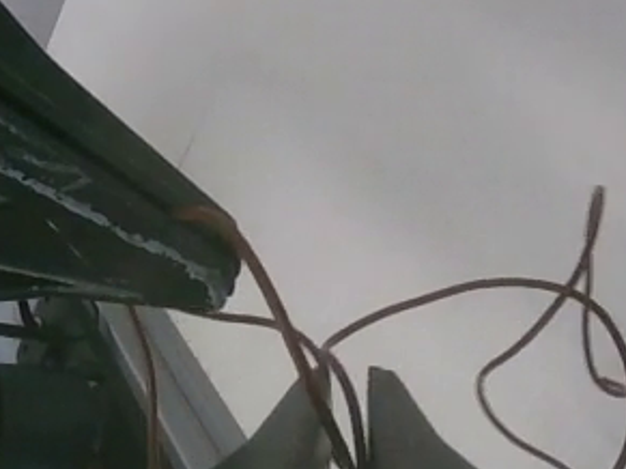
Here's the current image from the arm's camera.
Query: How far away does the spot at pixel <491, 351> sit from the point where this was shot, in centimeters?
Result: Maybe 27.8 centimeters.
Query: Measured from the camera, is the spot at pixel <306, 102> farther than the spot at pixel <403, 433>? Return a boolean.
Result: True
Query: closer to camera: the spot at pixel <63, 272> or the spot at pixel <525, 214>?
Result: Closer: the spot at pixel <63, 272>
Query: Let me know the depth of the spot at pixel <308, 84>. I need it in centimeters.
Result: It's 36.7 centimeters away.
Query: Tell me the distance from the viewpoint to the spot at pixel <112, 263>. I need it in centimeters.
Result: Maybe 13.1 centimeters.
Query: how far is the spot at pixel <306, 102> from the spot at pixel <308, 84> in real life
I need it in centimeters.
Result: Looks like 0.8 centimeters.
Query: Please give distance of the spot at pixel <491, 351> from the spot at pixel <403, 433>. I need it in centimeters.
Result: Looks like 17.9 centimeters.
